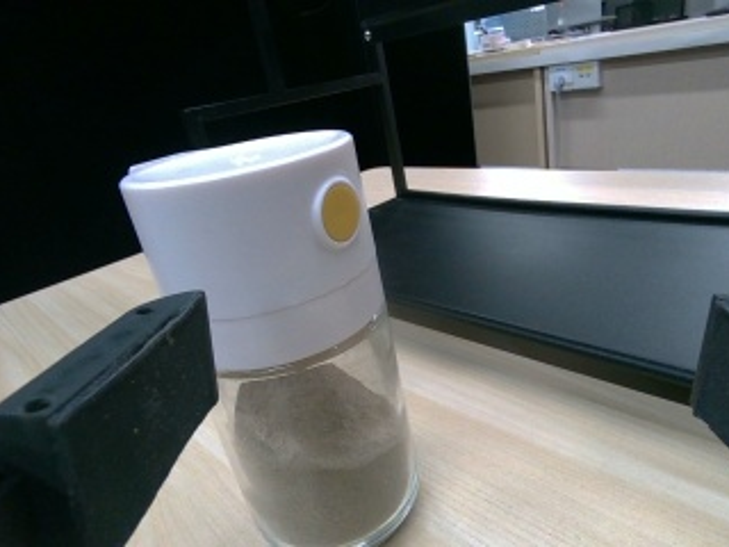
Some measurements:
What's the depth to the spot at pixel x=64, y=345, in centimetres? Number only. 38.1
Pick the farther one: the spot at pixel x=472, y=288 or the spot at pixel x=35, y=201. spot at pixel x=35, y=201
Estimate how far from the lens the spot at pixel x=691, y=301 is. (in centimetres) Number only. 23.4
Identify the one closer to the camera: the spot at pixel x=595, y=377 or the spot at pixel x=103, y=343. spot at pixel x=103, y=343
